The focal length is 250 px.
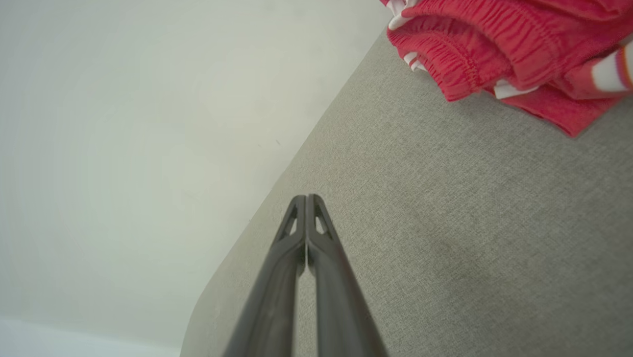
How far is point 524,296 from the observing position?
0.120 metres

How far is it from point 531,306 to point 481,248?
38 mm

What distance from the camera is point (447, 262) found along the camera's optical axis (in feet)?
0.521

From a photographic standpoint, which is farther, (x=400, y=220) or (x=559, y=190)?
(x=400, y=220)

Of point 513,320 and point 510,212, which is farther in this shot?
point 510,212

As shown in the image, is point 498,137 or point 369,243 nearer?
point 498,137

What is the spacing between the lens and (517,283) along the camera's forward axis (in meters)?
0.125

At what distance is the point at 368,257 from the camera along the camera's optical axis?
21.3 cm

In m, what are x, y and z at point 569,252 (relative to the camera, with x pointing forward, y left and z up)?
(0.113, -0.123, -0.036)

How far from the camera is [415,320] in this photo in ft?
0.517

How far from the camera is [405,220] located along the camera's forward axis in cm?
20.0

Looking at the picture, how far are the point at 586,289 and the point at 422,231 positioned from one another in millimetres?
91

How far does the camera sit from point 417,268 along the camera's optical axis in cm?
17.3

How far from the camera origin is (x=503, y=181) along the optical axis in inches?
6.05

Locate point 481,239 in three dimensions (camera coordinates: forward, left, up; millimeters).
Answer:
(149, -101, -37)

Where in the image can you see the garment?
(514, 39)

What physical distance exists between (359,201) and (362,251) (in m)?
0.056

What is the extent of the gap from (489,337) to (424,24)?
7.72 inches
